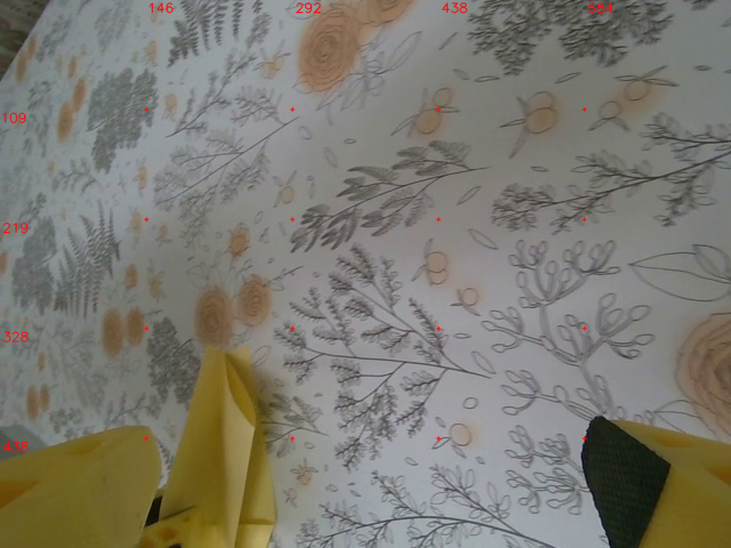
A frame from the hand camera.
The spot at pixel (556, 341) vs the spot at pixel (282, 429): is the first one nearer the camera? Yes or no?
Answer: Yes
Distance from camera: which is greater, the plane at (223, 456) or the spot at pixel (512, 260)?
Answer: The plane at (223, 456)
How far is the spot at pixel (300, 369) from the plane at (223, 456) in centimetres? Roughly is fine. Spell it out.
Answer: Seven centimetres
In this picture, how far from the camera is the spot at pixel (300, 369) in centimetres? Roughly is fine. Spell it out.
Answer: Twenty-three centimetres
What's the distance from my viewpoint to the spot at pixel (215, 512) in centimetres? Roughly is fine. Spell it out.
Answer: Twenty-four centimetres
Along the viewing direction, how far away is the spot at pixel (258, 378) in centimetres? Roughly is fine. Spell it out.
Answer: Twenty-five centimetres
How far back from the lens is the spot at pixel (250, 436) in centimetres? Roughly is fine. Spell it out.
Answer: Twenty-three centimetres
